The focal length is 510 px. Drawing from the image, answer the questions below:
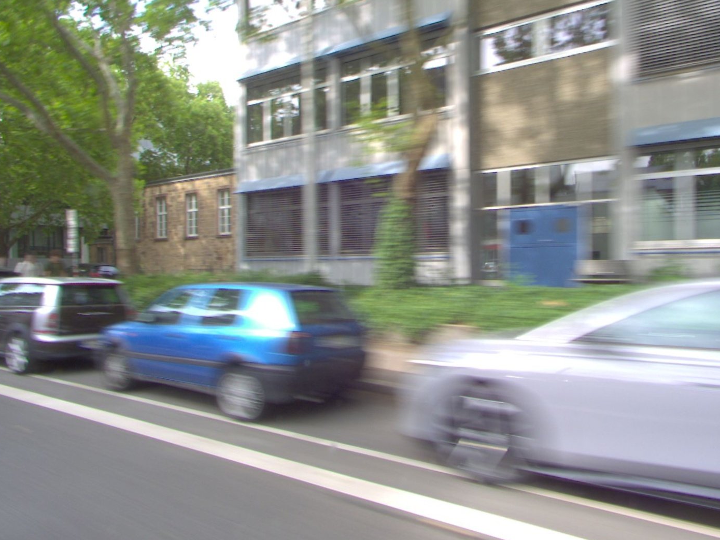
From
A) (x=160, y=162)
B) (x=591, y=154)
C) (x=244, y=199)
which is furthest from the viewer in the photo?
(x=160, y=162)

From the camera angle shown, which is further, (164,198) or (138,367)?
(164,198)

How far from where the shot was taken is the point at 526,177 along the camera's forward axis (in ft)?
48.0

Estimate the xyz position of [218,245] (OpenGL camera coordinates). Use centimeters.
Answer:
(-971, 165, -3644)

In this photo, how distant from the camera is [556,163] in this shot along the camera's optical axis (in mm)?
12601

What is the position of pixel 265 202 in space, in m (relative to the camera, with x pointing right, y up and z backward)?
(-3.51, 2.45, -19.54)

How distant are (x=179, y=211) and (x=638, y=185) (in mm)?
34349

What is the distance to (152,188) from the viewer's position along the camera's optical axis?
41105 mm

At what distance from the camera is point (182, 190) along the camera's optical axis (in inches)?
1530

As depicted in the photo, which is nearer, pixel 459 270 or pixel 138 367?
pixel 138 367

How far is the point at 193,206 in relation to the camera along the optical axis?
39.0 meters

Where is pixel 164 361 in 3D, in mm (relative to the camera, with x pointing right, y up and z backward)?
(-2291, -1043, -6278)

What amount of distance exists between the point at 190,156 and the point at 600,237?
3797 centimetres

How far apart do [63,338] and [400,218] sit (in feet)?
20.2

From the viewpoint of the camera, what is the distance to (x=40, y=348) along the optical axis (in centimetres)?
800

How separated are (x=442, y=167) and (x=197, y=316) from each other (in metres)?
8.96

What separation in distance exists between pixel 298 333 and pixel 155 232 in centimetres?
3868

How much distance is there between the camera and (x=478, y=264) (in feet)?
45.8

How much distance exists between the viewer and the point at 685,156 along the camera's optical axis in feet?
34.4

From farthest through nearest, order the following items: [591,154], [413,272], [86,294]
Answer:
[591,154]
[413,272]
[86,294]

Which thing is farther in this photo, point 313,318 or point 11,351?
point 11,351

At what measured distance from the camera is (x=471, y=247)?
13.8 metres

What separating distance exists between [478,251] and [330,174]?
209 inches
